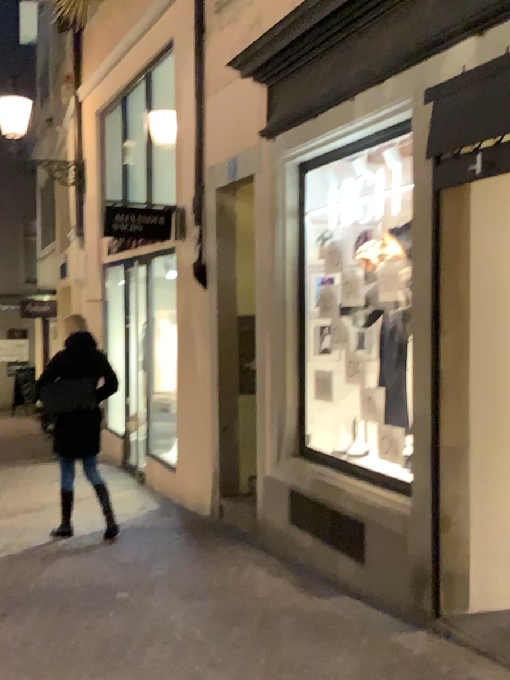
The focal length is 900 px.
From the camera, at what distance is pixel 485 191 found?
14.5 ft

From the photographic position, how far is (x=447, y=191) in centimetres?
422

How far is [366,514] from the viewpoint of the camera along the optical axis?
495 centimetres

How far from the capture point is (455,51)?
4025 mm

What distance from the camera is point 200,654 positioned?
4.04 metres

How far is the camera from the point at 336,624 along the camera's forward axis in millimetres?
4428

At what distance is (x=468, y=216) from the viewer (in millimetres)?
4368

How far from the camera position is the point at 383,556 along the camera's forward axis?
188 inches

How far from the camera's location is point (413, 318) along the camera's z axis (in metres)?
4.31
